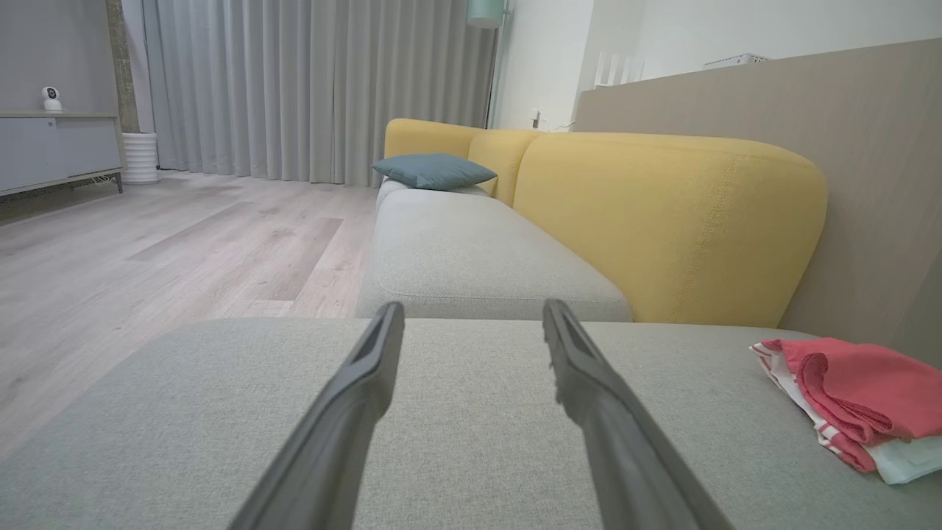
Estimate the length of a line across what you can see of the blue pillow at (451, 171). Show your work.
Actual size ≈ 58.9 cm
Edge pixels: (378, 171), (492, 171)
Size in the image = 492 - 378 = 114 px
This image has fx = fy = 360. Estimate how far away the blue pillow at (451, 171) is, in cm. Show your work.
Distance from the camera = focal length · actual size / size in the image = 360 · 58.9 / 114 = 186.0 cm
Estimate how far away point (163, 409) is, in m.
0.29
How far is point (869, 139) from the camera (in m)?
0.64
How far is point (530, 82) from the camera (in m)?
2.45
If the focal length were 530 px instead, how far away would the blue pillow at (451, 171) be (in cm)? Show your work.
Distance from the camera = focal length · actual size / size in the image = 530 · 58.9 / 114 = 273.8 cm
